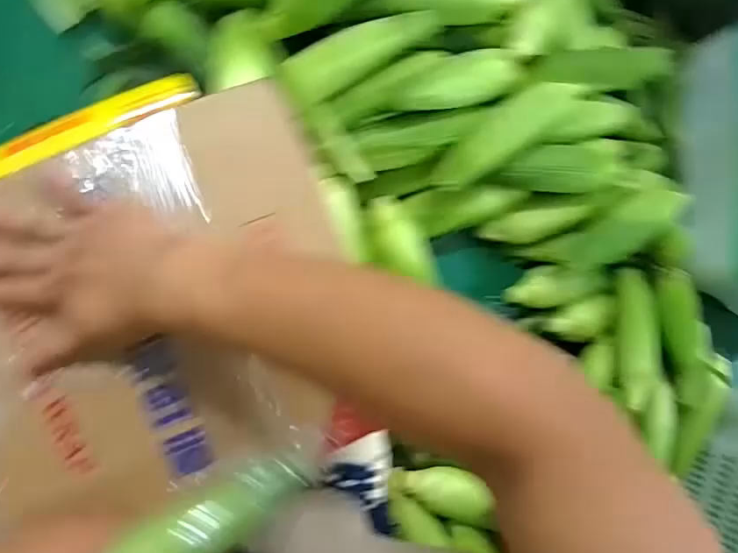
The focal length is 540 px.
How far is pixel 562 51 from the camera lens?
0.65 metres

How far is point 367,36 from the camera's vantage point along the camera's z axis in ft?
1.76

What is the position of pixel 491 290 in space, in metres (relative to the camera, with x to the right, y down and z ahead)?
(0.166, 0.015, 0.721)

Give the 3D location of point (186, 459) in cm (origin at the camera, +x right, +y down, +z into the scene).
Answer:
(-13.2, 13.4, 36.3)

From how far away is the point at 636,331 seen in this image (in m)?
0.66

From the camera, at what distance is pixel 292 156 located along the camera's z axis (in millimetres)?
414

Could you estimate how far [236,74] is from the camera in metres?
0.52

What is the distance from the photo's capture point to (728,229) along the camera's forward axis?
678 millimetres

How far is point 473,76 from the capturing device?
1.923 ft

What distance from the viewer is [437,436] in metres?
0.26

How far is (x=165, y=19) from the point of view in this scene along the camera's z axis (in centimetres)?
54.4

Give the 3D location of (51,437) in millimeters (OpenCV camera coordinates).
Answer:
(-231, 115, 333)
